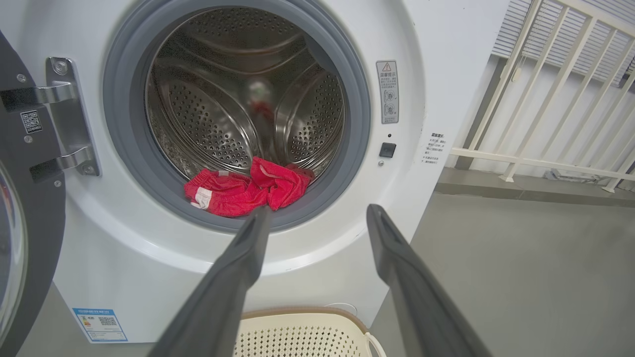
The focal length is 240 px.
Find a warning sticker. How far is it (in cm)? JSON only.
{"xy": [387, 66], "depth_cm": 29.5}
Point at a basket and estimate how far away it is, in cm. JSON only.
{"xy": [303, 331], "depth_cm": 45.6}
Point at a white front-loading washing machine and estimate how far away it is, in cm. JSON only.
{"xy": [373, 43], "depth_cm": 28.0}
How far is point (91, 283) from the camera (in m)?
0.35
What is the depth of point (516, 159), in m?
1.37
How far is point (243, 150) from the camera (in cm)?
66.5
